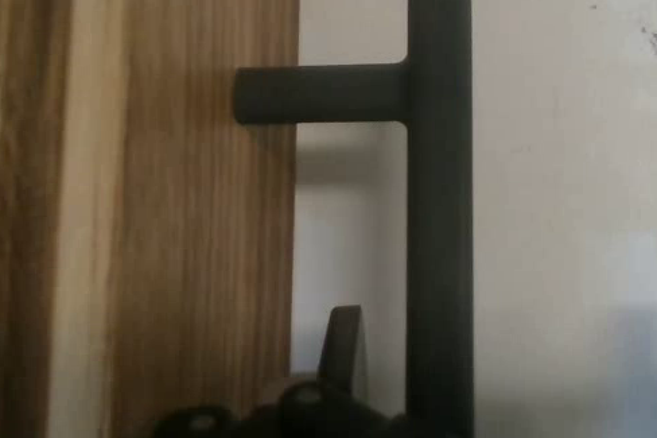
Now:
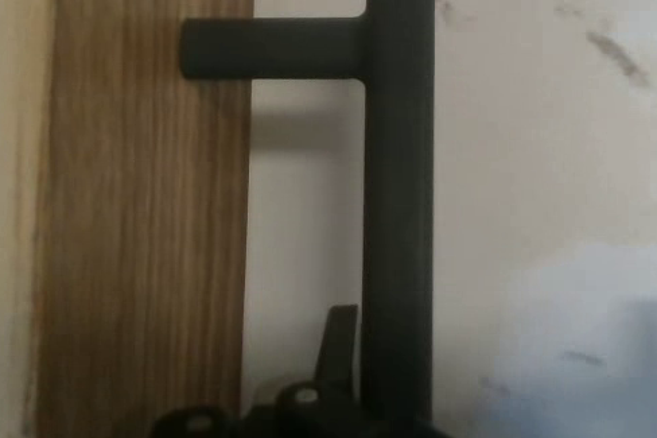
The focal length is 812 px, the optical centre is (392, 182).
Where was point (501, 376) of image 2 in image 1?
out of view
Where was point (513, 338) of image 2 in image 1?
out of view
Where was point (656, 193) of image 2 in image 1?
out of view
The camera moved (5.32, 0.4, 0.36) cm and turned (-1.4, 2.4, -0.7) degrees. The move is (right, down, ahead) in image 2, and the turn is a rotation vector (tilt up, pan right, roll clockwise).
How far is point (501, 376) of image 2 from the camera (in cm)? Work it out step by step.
In image 1: out of view, so can't triangulate
Estimated depth ≈ 22.8 cm
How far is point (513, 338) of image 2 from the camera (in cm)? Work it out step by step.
In image 1: out of view, so can't triangulate
Estimated depth ≈ 22.9 cm
